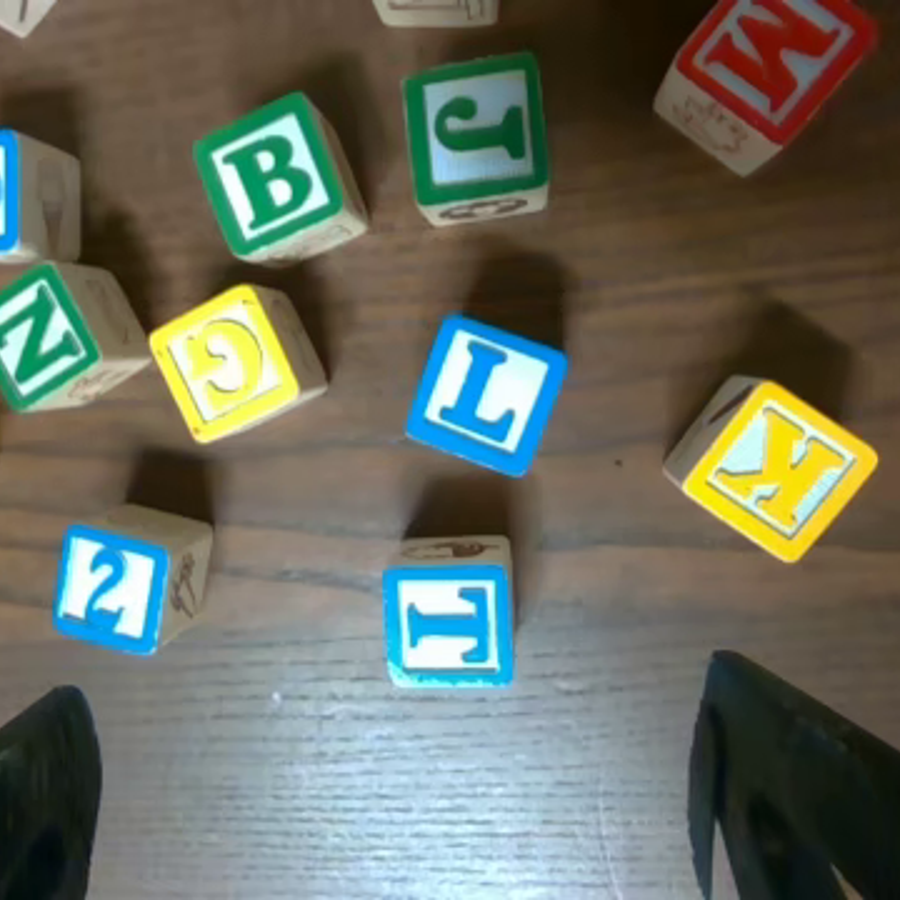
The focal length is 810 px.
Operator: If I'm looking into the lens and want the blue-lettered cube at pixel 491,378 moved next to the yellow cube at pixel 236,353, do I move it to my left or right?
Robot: right
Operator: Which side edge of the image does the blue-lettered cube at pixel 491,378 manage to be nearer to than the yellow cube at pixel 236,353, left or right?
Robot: right
